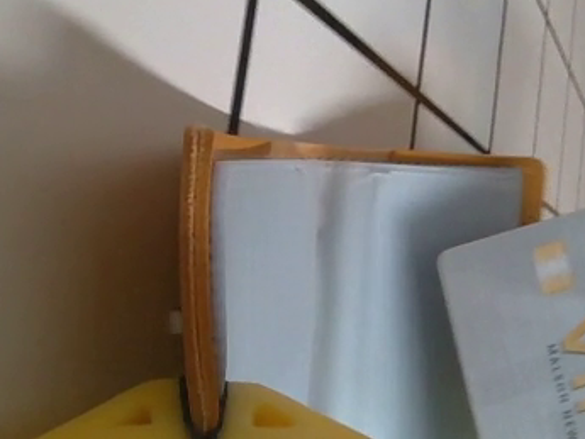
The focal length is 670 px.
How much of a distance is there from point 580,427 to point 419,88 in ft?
0.35

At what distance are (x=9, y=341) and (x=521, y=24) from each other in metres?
0.32

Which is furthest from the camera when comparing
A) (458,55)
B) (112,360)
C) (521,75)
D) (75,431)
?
(521,75)

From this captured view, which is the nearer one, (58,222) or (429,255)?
(58,222)

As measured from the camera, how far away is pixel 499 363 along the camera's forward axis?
15.8cm

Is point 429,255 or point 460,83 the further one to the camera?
point 460,83

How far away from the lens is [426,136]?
228 millimetres

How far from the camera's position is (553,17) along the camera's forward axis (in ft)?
1.38

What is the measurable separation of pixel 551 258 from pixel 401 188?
4.0cm

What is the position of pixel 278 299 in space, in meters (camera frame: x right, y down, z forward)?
(-0.003, 0.014, 0.124)

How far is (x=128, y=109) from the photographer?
10.0cm

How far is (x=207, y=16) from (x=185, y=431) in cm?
7.2

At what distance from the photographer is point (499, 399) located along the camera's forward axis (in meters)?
0.16

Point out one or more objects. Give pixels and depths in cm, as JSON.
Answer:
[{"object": "whitish card", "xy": [562, 383], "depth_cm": 16.4}]

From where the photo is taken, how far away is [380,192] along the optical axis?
0.15 metres

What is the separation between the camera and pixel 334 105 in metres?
0.17

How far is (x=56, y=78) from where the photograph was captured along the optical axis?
0.09 meters

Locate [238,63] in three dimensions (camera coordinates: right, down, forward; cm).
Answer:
(-1.0, -3.0, 12.6)
